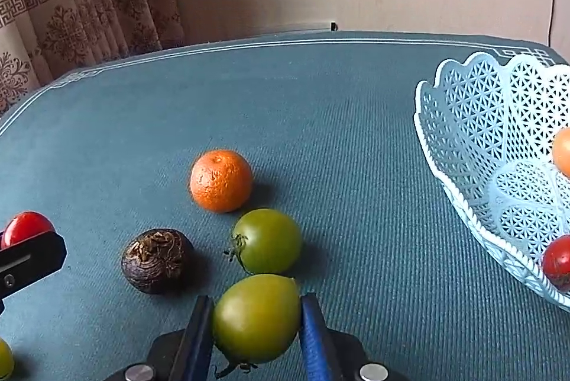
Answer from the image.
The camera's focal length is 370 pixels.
Imagine looking back at the camera from the far side of the scene. Would the dark brown fruit at (156,259) be on your right or left compared to the yellow-green tomato at (257,317)? Answer: right
Would pulling the small red tomato at (563,261) toward the darker green tomato at (266,240) mean dragging it to the left in the image? Answer: yes
In the camera view, does sliding the yellow-green tomato at (257,317) away from the small red tomato at (563,261) mean moving it right or left? Answer: left
